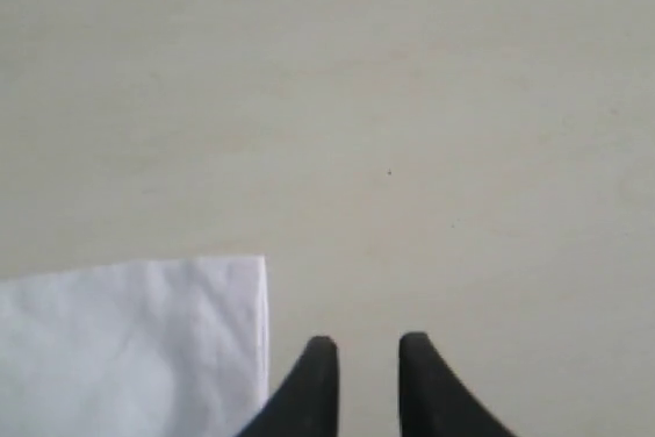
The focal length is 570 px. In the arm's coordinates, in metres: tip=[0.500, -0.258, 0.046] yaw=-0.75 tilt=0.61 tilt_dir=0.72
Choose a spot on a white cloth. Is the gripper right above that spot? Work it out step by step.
White cloth: at (135, 363)
Spot straight below the gripper: (360, 378)
Error right in the picture ≈ -0.065 m
Error up in the picture ≈ 0.005 m
Picture right, in the arm's axes = (cos(yaw), sin(yaw)) = (cos(-0.75), sin(-0.75)) = (0.732, -0.682)
Picture up, in the arm's axes = (-sin(yaw), cos(yaw)) = (0.682, 0.732)
Move = error right × picture right + error up × picture up = -0.065 × (0.732, -0.682) + 0.005 × (0.682, 0.732) = (-0.044, 0.048) m
Target = tip + move = (0.500, -0.258) + (-0.044, 0.048) = (0.456, -0.210) m
Distance to move = √((-0.044)² + 0.048²) = 0.065 m
Lined up (within 0.02 m)? 0.065 ≥ 0.02, so no
